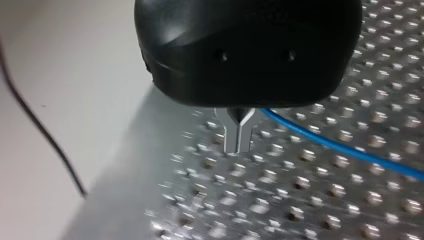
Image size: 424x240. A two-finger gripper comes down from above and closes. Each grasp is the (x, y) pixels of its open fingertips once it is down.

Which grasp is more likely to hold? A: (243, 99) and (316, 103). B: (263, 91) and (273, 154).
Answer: B

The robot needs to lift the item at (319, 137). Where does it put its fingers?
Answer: [[240, 119], [316, 123]]

